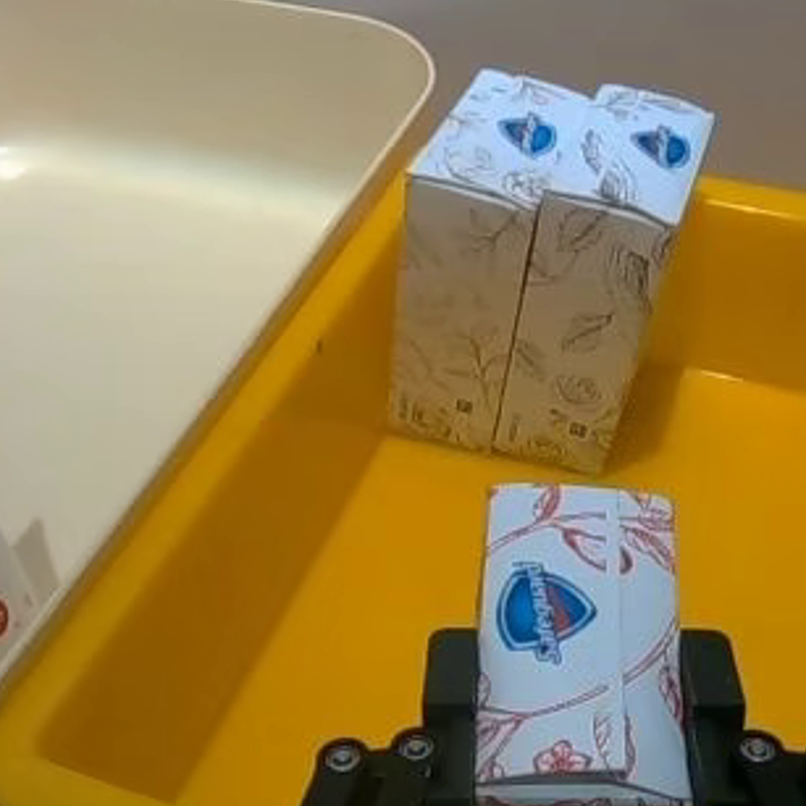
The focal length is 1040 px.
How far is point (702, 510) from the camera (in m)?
0.322
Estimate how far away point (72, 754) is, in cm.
20.4
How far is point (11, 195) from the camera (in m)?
0.439
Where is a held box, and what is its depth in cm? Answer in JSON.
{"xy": [573, 581], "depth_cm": 17.0}
